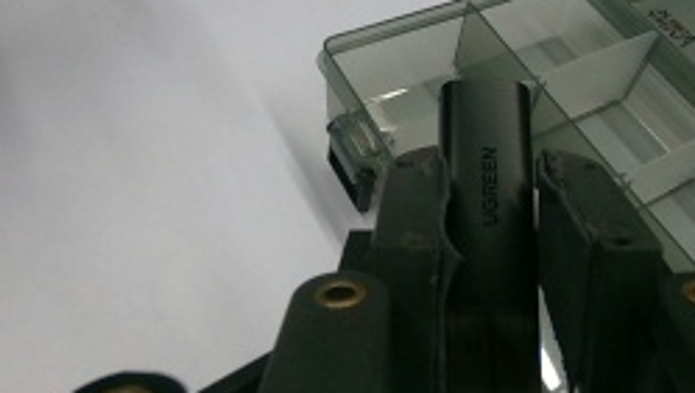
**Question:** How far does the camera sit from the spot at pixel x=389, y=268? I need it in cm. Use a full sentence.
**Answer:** Along the camera's viewing axis, the spot at pixel x=389, y=268 is 7.2 centimeters out.

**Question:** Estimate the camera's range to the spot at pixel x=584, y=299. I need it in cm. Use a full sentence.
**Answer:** Along the camera's viewing axis, the spot at pixel x=584, y=299 is 7.0 centimeters out.

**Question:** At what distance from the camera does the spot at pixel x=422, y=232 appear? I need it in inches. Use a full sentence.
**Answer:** The z-distance from the camera to the spot at pixel x=422, y=232 is 2.9 inches.

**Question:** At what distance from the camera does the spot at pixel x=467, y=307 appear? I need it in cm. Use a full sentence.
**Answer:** The camera is separated from the spot at pixel x=467, y=307 by 8.2 centimeters.

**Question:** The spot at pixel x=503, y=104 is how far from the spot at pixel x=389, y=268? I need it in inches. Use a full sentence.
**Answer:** The segment joining the spot at pixel x=389, y=268 and the spot at pixel x=503, y=104 has a length of 1.4 inches.

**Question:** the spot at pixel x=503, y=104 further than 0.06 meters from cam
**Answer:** yes

